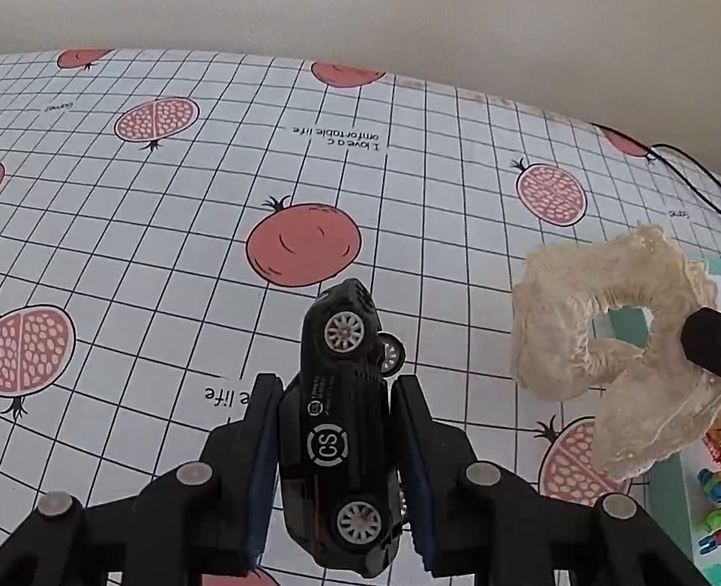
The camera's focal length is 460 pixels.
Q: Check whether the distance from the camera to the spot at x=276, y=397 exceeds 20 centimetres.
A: nope
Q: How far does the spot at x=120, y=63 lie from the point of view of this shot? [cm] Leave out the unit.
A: 37.5
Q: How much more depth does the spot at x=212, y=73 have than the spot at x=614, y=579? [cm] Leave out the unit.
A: 32.1
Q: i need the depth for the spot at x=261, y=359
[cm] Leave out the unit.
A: 23.3
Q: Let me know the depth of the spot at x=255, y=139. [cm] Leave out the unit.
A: 32.6
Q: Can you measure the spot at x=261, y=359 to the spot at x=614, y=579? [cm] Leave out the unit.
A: 20.2
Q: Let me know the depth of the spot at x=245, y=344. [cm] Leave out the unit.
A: 23.6
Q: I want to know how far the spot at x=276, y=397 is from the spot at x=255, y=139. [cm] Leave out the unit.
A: 26.5
